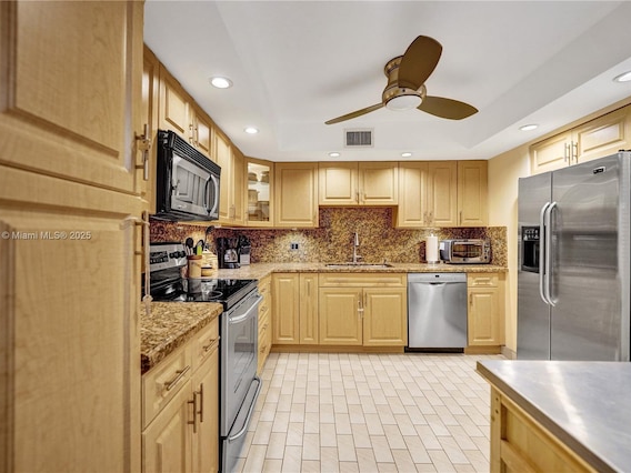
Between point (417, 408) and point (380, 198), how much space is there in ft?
7.46

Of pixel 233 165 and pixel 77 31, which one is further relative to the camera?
pixel 233 165

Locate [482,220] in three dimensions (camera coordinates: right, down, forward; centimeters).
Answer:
(197, -19, 374)

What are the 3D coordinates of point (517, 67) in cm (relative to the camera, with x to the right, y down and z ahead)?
(145, -122, 228)

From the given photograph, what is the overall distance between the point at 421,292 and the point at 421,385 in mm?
1007

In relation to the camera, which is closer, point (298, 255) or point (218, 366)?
point (218, 366)

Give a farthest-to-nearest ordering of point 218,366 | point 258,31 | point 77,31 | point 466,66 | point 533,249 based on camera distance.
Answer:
1. point 533,249
2. point 466,66
3. point 258,31
4. point 218,366
5. point 77,31

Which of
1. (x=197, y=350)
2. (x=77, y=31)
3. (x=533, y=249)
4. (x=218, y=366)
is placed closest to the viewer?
(x=77, y=31)

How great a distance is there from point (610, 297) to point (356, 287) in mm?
1991

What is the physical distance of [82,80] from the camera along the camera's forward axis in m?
0.56

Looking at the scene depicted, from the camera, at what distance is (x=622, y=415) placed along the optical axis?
0.63m

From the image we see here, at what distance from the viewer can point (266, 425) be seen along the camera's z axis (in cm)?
203

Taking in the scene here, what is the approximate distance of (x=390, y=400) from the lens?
2.40 m

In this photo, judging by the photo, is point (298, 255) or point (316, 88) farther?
point (298, 255)

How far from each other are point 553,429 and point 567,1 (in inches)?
82.3

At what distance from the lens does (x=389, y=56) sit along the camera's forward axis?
81.7 inches

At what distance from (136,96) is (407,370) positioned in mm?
3071

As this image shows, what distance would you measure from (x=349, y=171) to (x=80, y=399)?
11.5ft

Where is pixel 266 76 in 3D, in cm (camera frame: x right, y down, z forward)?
(-38, -121, 230)

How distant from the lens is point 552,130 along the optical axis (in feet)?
8.91

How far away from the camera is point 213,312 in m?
1.40

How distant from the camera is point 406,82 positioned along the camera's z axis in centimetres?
194

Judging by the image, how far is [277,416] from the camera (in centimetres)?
213
